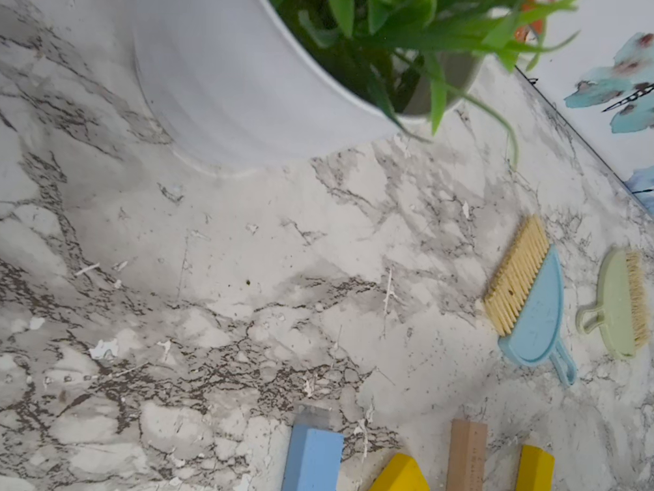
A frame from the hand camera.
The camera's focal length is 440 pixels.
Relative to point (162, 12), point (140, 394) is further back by 35 mm.
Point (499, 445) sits 384 mm from the camera.
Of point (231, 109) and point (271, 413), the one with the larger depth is point (271, 413).
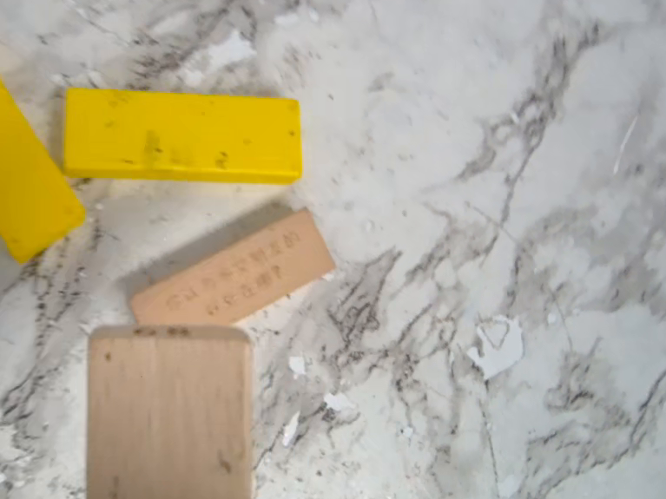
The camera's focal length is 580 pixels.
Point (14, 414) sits 189 mm from the camera.
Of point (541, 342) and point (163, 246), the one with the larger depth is point (541, 342).
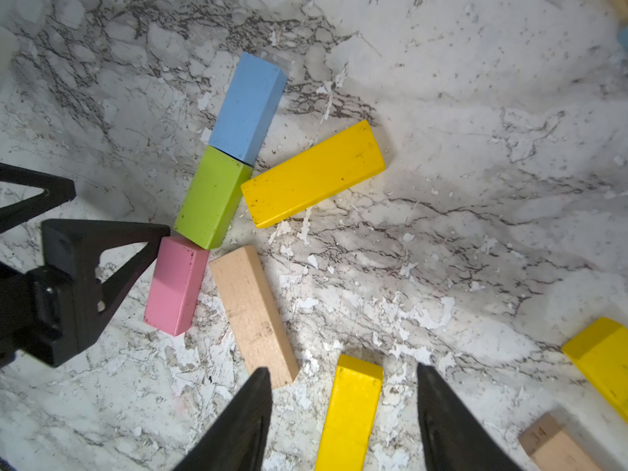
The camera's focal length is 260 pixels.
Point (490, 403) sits 158 mm from the camera.
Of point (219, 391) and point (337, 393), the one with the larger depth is point (219, 391).
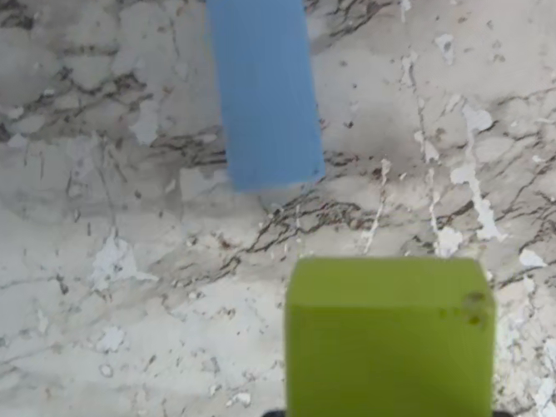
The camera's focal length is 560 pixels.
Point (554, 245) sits 186 mm from the camera.
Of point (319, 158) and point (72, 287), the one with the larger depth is point (72, 287).
